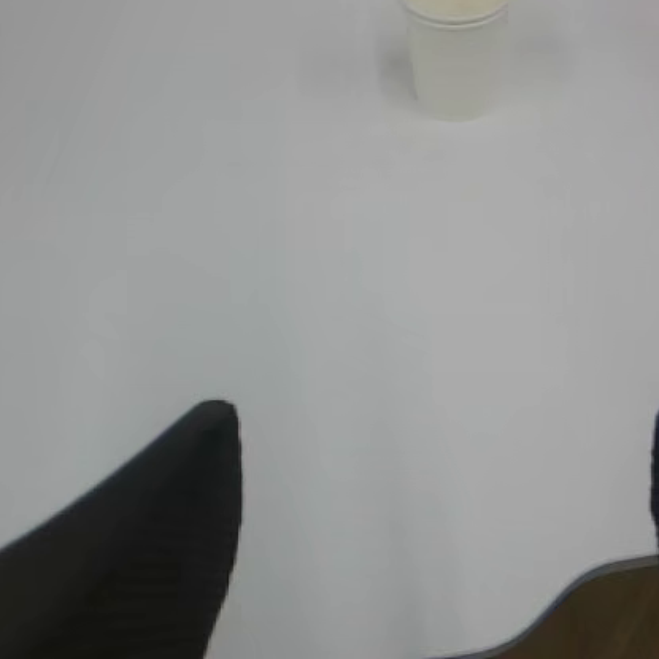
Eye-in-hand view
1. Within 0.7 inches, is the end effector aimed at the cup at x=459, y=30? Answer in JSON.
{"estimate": false}
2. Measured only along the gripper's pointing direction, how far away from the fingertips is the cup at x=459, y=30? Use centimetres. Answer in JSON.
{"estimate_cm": 37.1}
